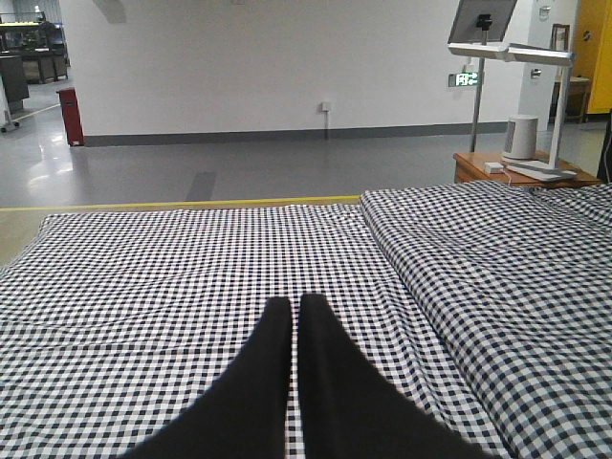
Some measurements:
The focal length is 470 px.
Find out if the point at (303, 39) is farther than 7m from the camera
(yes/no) no
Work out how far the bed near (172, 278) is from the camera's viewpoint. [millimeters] 1123mm
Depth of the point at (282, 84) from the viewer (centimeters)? 463.3cm
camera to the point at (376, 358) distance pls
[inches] 32.6in
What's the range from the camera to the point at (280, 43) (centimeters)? 449.3cm
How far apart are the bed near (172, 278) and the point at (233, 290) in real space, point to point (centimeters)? 16.5cm
